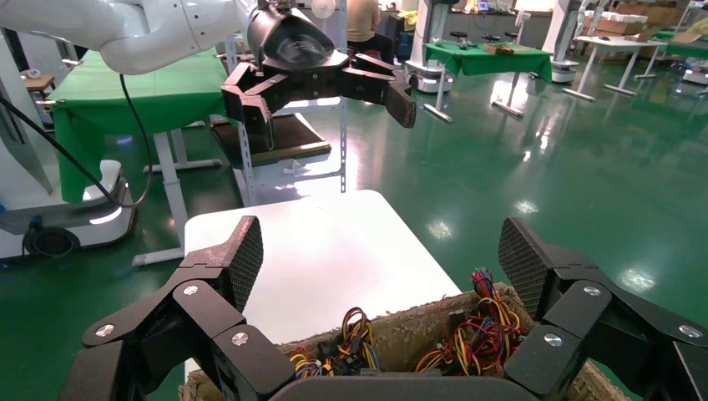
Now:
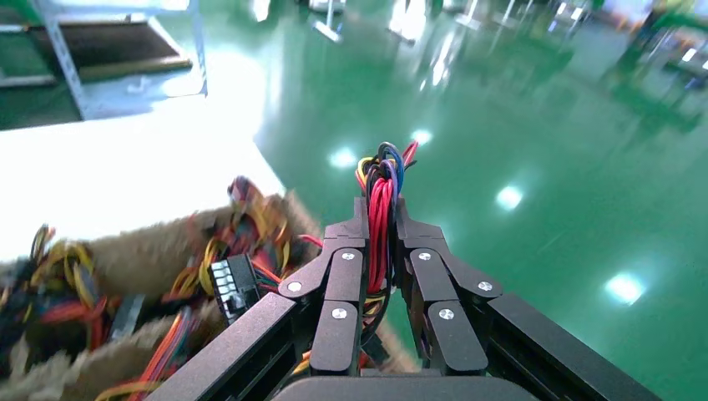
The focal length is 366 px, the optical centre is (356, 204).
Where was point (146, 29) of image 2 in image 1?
[294, 120]
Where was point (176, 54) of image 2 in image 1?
[320, 140]
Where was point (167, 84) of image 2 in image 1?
[312, 166]
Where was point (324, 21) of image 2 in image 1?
[433, 101]
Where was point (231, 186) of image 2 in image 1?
[474, 278]
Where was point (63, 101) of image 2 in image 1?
[225, 179]
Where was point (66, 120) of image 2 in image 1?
[226, 195]
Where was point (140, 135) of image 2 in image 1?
[315, 215]
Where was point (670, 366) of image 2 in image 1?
out of view
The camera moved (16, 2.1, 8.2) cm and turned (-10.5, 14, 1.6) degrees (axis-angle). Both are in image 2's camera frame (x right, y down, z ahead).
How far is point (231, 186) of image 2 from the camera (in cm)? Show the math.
In image 1: (474, 278)
Lens distortion: small
Corrected for the turn = (474, 278) rotated by (10.5, -14, -1.6) degrees = (380, 206)
Parallax in x = 380 - 231 = 149 px
Pixels from centre = 380 - 356 = 24 px
Depth = (focal length * move right - pixels from centre * move ahead) / parallax = (366 * 16 - 24 * 8.2) / 149 = (5856 - 196.8) / 149 = 5659.2 / 149 = 38.0 cm
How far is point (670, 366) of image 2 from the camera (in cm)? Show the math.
In image 1: out of view, so can't triangulate
Depth ≈ 129.2 cm
